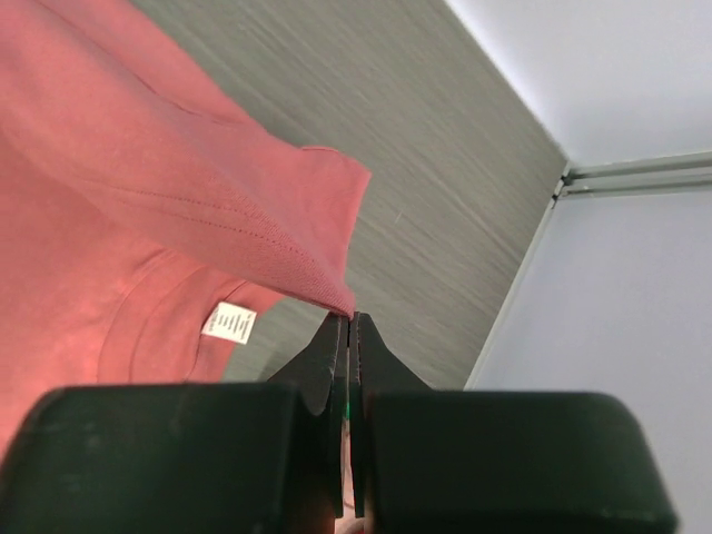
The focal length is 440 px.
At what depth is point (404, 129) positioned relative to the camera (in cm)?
40.5

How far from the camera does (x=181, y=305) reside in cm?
31.2

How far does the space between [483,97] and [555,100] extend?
0.098m

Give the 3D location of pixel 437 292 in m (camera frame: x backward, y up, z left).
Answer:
(-0.442, -0.026, -0.081)

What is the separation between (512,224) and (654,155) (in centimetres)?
18.1

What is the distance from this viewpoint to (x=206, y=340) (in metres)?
0.321

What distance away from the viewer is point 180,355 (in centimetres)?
31.4

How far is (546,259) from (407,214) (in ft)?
0.757

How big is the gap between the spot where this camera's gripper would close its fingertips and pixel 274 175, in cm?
19.4

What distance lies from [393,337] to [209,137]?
24.0cm

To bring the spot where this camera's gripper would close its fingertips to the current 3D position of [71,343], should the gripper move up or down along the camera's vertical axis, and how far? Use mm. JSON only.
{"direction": "down", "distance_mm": 32}

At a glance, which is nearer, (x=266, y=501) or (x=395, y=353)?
(x=266, y=501)

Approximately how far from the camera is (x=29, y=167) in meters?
0.259

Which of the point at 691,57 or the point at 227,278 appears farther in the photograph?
the point at 691,57

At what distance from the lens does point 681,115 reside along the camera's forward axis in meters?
0.428

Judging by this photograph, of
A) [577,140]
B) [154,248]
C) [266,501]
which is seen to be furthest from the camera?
[577,140]

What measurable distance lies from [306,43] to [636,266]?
404 millimetres

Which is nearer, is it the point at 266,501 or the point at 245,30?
the point at 266,501

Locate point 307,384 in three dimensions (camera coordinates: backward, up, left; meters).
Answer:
(-0.082, -0.022, 0.009)

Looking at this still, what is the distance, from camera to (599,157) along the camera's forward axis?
536 millimetres

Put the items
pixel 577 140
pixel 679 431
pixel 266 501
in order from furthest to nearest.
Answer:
pixel 577 140 > pixel 679 431 > pixel 266 501

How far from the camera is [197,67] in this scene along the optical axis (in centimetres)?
30.1

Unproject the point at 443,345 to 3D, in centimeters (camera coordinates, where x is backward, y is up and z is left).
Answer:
(-45.2, -8.2, -8.9)

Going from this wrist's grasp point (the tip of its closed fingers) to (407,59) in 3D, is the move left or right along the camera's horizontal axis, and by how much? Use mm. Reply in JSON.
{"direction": "right", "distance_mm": 49}

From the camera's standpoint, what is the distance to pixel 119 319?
293mm

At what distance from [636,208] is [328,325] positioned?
1.675ft

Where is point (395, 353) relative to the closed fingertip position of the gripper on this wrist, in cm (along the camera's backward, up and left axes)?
(-27.1, -6.6, -3.9)
